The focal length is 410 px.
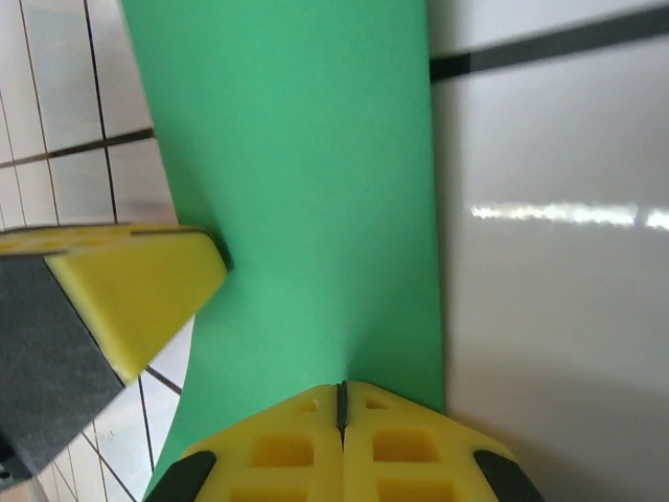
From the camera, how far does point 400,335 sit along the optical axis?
0.08 m

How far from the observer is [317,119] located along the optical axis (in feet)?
0.27

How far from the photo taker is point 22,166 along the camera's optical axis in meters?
0.29

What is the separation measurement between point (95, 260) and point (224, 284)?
1.53 inches

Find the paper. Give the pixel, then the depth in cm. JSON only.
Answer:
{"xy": [303, 178], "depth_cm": 8.9}

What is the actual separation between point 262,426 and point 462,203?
51 millimetres

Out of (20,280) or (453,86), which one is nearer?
(453,86)

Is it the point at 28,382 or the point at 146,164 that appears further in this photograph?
the point at 146,164

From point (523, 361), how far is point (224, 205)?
8.4 centimetres

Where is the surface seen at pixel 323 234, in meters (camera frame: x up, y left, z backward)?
(0.004, 0.002, -0.089)

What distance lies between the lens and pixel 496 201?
0.215 ft

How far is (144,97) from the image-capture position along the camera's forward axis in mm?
143

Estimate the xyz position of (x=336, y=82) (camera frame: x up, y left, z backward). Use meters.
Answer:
(0.033, 0.000, -0.078)

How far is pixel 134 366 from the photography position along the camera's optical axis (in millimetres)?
99

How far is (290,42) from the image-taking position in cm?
8.4

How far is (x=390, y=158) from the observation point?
2.89 inches

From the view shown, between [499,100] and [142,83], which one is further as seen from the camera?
[142,83]

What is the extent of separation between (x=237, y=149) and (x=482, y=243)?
6.6 centimetres
